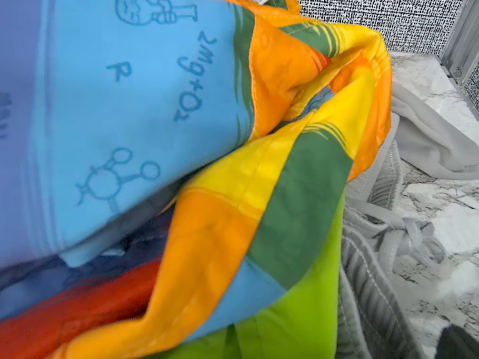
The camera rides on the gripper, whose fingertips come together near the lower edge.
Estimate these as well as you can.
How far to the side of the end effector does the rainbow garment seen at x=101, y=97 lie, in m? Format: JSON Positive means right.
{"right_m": -0.048}
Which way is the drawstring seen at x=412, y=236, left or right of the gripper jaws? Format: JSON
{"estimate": "right"}
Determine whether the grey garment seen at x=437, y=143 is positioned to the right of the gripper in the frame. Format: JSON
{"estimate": true}
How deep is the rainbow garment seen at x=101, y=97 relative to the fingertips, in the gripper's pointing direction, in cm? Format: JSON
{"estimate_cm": 2.2}
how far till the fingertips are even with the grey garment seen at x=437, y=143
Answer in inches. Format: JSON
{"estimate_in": 7.3}
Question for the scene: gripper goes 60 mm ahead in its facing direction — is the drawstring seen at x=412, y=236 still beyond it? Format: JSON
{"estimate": true}
